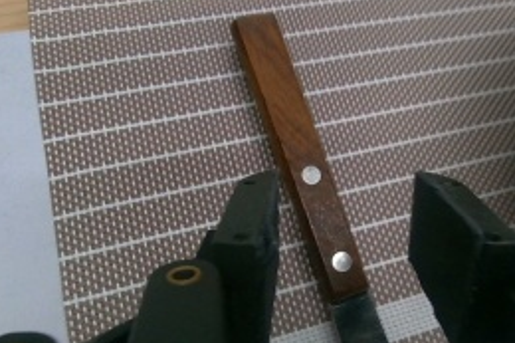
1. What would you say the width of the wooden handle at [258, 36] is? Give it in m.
Around 0.014 m.
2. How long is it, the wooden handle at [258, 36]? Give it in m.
Around 0.098 m.
